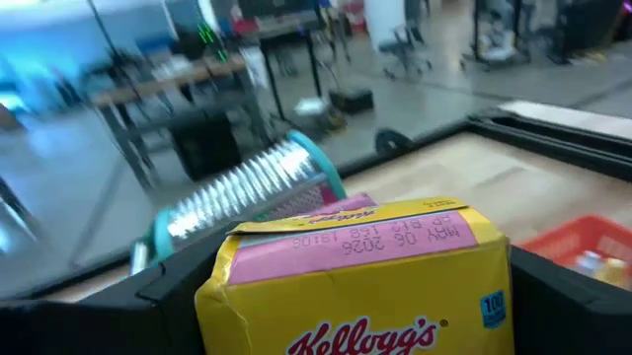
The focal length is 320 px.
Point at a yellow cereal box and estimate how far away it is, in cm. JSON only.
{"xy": [371, 280], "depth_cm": 6.6}
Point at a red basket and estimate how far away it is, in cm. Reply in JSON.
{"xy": [591, 233], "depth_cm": 26.4}
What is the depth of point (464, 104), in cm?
310.7
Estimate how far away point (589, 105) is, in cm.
253.2
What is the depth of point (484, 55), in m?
3.952
